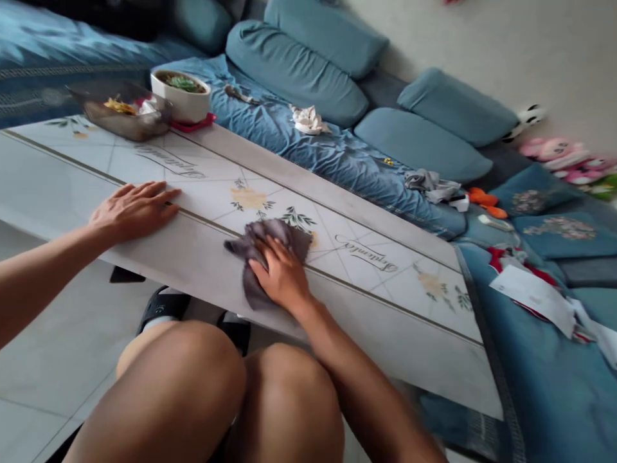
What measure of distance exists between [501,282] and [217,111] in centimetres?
156.8

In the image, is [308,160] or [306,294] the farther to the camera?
[308,160]

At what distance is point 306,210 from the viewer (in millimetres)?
557

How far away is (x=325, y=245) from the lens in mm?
516

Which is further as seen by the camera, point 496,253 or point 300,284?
point 496,253

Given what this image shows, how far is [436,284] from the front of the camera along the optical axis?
0.666 meters

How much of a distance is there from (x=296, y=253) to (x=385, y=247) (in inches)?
12.57

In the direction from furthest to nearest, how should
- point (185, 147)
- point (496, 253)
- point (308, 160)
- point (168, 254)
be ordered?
point (496, 253), point (308, 160), point (185, 147), point (168, 254)

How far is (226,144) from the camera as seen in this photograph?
0.584 m

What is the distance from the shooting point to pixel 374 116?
1287 mm

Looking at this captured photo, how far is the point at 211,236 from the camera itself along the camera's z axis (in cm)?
37.2

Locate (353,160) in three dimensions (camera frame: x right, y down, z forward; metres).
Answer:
(0.213, -0.468, 1.052)

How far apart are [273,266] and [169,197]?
10.79 inches

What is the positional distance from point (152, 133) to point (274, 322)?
610 millimetres

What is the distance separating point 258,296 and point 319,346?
0.439 ft

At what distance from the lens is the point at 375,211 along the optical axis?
733mm

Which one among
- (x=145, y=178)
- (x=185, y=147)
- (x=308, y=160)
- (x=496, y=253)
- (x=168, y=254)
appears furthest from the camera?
(x=496, y=253)

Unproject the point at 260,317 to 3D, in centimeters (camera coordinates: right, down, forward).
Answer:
(-8.0, 18.6, 31.8)

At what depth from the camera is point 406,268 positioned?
2.110 feet

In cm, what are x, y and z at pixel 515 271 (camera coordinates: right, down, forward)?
(88.7, 23.5, 105.6)

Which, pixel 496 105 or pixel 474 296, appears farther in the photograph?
pixel 496 105

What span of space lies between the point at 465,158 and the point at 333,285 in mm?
1516

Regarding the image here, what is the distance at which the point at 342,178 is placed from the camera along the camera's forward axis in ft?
3.271
